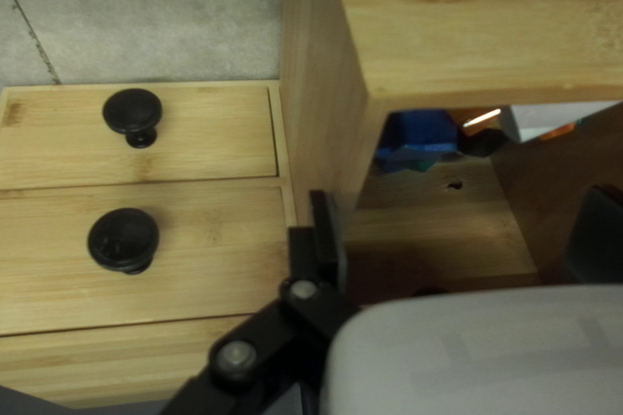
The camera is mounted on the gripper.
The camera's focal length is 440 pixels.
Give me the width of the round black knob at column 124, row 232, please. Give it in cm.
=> 3.0 cm
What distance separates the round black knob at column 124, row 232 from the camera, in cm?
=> 19.9 cm
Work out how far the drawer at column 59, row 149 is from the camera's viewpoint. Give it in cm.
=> 24.6 cm
